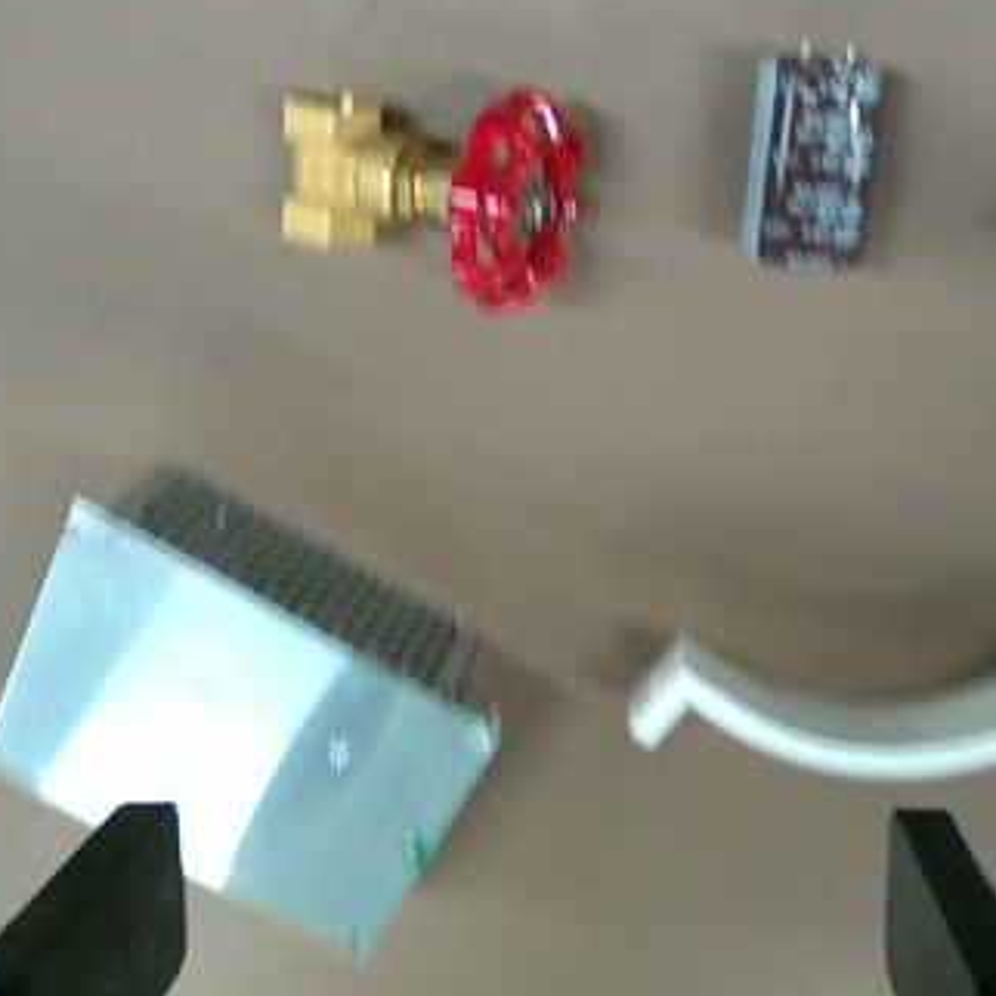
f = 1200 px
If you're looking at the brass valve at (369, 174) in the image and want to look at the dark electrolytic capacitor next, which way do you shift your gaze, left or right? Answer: right
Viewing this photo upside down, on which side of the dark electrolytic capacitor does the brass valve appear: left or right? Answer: right
